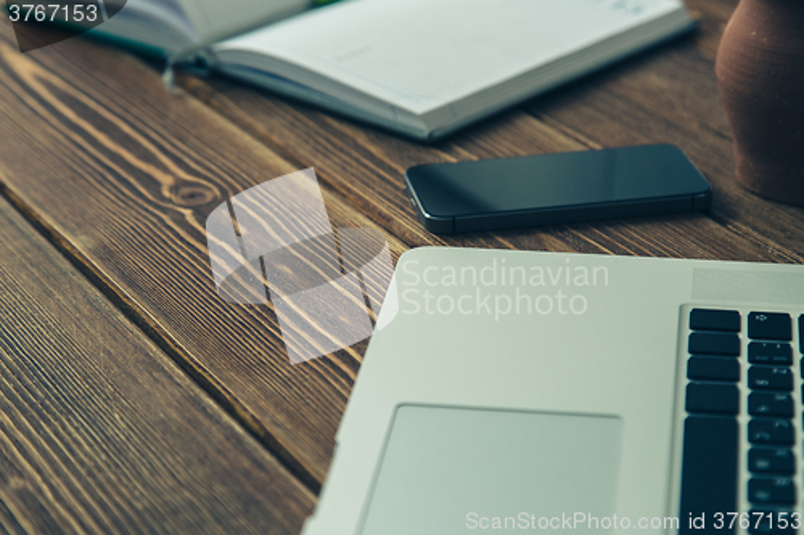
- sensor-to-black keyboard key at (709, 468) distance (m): 0.332
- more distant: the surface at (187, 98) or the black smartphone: surface at (187, 98)
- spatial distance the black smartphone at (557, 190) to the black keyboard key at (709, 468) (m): 0.142
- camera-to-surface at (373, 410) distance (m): 0.354
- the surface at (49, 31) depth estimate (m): 0.602
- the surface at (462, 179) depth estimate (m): 0.443
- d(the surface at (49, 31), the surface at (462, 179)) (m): 0.290
